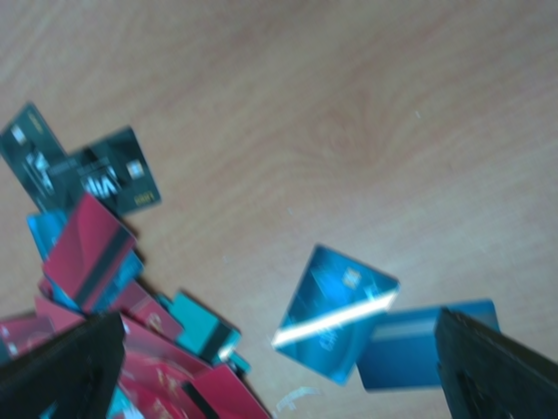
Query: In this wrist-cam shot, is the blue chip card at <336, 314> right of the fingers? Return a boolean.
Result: True
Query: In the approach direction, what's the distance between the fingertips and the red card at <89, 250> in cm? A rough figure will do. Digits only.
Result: 14
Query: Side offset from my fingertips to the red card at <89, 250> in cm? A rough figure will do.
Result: left by 14
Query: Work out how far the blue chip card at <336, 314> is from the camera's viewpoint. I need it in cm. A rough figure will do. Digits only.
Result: 22
